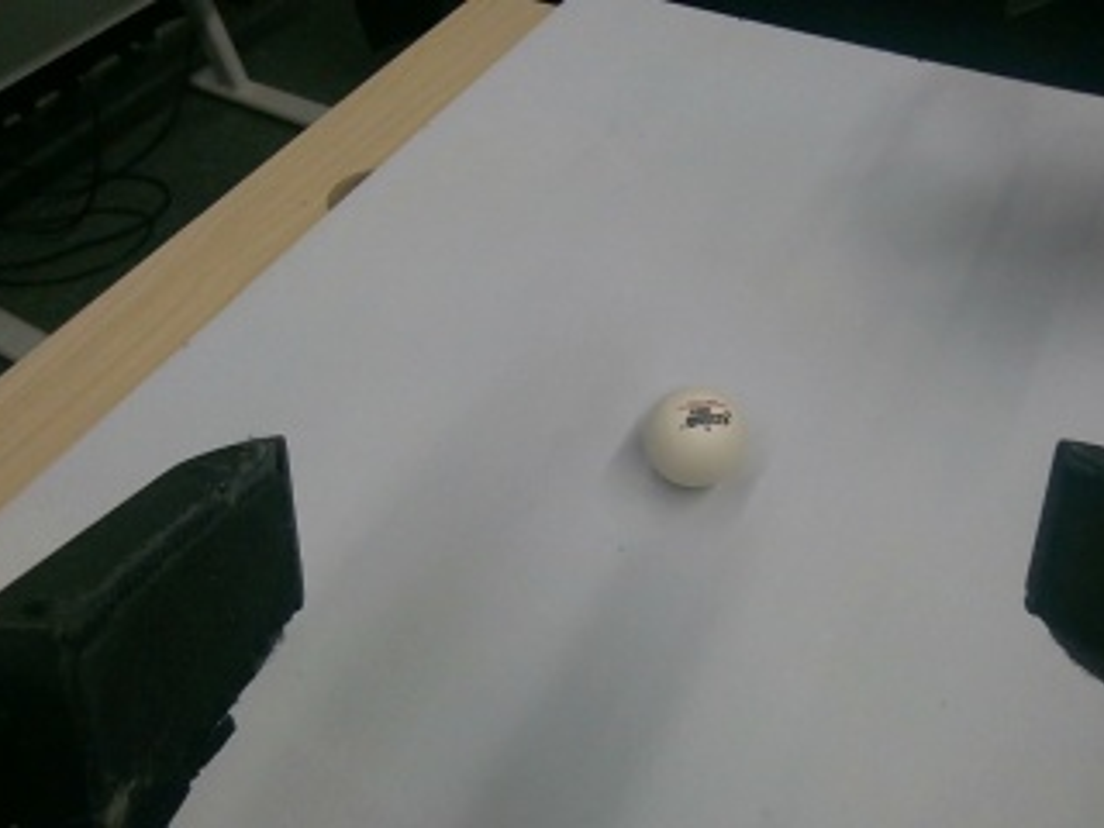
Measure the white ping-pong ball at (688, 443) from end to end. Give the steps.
Physical span ≈ 3.9 cm
Endpoints: (659, 473), (730, 402)
Span in pixels = √((730 − 659)² + (473 − 402)²) = 100 px
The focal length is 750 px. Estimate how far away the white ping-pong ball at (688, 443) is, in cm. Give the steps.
Distance from the camera = focal length × physical span ÷ span in pixels = 750 × 3.9 ÷ 100 = 29.2 cm
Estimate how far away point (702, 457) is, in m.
0.29
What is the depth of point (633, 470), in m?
0.32
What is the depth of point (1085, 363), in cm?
34.1
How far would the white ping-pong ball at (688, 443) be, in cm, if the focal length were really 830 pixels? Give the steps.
Distance from the camera = focal length × physical span ÷ span in pixels = 830 × 3.9 ÷ 100 = 32.4 cm
